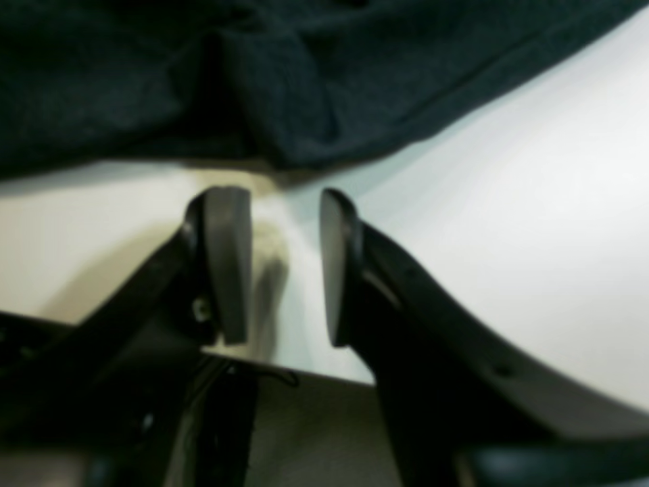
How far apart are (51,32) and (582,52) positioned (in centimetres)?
19.3

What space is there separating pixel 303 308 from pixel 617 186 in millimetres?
120

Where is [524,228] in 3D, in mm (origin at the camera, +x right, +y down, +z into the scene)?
(70, -5, 139)

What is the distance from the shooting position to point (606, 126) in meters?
0.144

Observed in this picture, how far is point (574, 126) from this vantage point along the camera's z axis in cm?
14.3

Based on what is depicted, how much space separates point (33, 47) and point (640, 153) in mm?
223

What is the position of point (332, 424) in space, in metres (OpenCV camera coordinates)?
(0.014, 0.388, 0.800)

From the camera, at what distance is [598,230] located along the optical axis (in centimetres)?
14.2

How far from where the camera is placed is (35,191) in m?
0.128

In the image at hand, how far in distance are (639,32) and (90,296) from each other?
22.4 cm

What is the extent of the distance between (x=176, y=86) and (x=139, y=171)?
0.033m

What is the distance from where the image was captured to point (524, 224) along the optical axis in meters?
0.139

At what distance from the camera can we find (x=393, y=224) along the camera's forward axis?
136 millimetres

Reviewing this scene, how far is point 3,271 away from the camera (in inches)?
4.90

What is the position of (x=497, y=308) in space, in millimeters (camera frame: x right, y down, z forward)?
(59, 23, 135)

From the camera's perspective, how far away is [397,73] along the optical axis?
0.445 feet

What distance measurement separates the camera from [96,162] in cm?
13.1

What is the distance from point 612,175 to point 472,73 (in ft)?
0.203
